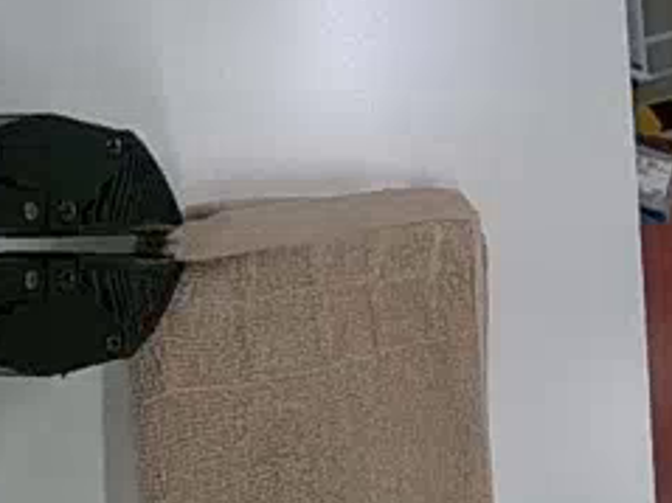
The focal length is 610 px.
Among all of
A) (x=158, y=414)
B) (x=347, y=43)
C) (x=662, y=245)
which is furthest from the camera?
(x=662, y=245)

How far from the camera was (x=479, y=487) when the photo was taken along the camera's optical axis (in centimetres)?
28.1

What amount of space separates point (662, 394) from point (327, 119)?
7.321 feet

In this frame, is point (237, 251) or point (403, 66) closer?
point (237, 251)

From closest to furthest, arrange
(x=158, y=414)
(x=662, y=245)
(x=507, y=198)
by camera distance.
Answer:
(x=158, y=414)
(x=507, y=198)
(x=662, y=245)

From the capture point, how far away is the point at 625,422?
14.04 inches

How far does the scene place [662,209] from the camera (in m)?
1.796

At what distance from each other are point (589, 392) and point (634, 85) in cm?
191.5

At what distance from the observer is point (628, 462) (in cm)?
35.7

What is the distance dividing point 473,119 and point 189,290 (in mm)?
163

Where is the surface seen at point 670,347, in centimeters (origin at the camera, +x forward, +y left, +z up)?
(210.4, -120.1, -34.4)

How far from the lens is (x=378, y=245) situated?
256 millimetres

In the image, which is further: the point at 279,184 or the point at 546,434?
the point at 546,434

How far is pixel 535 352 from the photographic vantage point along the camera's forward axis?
313 mm

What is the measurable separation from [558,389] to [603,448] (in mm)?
56

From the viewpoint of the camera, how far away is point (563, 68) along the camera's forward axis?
0.335 metres

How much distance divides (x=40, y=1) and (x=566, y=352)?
0.948ft

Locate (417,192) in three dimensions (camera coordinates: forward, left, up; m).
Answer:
(0.269, -0.037, 0.026)

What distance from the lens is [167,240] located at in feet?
0.703

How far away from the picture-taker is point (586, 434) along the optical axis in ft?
1.096

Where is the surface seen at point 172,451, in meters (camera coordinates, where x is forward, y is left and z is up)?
(0.215, 0.056, -0.069)

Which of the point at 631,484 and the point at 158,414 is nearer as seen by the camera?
the point at 158,414

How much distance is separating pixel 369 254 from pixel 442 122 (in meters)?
0.078
